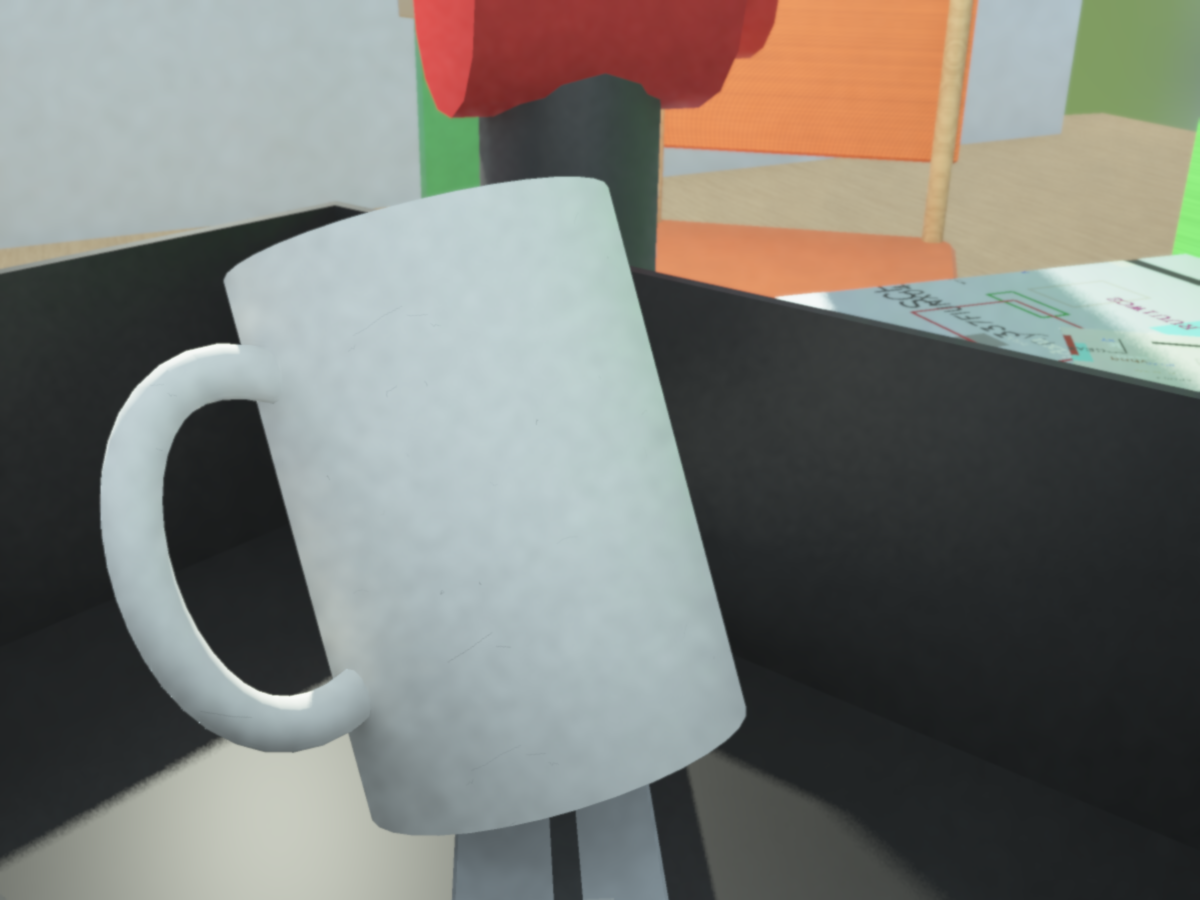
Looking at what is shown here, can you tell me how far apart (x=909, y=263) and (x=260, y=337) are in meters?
1.41

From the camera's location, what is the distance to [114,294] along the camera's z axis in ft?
1.29

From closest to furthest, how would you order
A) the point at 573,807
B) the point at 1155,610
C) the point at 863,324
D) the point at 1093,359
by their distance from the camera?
the point at 573,807
the point at 1155,610
the point at 863,324
the point at 1093,359

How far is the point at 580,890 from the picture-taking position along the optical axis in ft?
0.81

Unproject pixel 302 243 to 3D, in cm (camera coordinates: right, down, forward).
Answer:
(-5.2, -3.6, 22.0)

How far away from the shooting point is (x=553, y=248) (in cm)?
22.6

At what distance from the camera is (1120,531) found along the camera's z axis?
305 mm

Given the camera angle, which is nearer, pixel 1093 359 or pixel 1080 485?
pixel 1080 485

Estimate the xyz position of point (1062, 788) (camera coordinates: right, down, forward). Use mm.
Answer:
(125, 91, 337)

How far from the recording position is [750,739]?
0.36 meters

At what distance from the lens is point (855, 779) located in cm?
34.1

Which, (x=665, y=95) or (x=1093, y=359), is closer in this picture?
(x=665, y=95)

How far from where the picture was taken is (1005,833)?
0.32 meters

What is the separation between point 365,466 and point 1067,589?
0.19m

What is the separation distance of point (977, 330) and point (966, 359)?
0.43m

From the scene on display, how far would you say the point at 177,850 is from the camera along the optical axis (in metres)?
0.31

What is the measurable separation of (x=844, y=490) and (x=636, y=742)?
0.15 meters
